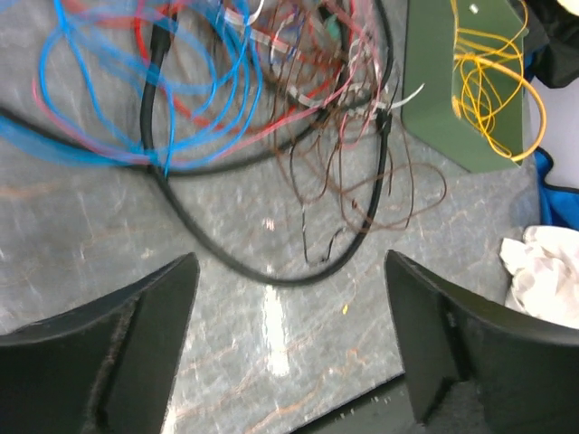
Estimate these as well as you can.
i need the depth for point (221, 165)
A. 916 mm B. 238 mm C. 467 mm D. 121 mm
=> B
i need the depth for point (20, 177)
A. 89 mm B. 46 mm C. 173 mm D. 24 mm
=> C
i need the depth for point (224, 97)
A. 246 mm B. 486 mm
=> A
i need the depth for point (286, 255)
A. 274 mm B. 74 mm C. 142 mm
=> A
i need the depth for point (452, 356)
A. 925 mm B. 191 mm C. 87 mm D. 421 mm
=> C
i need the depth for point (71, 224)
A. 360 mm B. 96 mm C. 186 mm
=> C
